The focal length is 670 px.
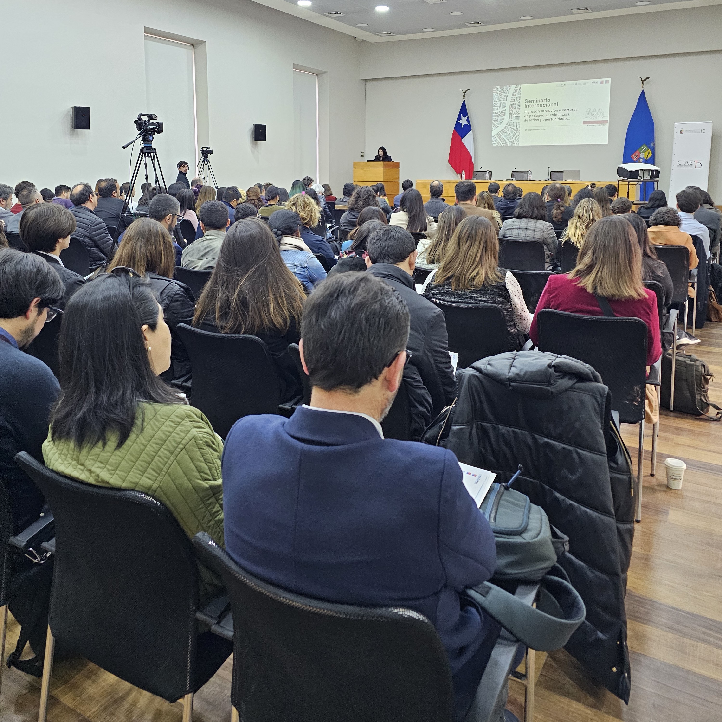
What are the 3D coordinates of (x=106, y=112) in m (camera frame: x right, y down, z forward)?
(-3.59, -3.49, 9.46)

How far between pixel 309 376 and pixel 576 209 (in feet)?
16.0

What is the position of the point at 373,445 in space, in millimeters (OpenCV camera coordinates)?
(19, 131, 1043)

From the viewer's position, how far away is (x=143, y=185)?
7.89 m

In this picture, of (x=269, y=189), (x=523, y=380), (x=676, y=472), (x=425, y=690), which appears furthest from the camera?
(x=269, y=189)

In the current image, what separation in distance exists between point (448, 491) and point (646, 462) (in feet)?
8.85

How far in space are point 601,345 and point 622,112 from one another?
1144 centimetres

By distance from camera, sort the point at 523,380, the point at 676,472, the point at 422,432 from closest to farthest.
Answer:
the point at 523,380 → the point at 422,432 → the point at 676,472

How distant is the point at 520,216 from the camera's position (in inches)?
235

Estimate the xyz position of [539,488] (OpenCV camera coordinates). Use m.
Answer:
(0.47, 0.34, 1.78)

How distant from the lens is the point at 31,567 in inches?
68.9

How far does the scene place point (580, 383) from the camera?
1.65m

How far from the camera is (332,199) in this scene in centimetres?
1150

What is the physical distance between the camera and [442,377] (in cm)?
253

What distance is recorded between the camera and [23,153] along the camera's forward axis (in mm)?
8477

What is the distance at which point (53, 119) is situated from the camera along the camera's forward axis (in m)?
8.76

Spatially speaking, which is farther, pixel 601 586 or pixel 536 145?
pixel 536 145

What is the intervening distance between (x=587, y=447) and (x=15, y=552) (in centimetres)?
147

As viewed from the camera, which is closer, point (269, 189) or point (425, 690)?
point (425, 690)

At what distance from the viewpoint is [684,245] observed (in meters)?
4.76

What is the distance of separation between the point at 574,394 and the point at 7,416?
1386mm

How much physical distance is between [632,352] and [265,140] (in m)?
10.8

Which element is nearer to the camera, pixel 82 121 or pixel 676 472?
pixel 676 472
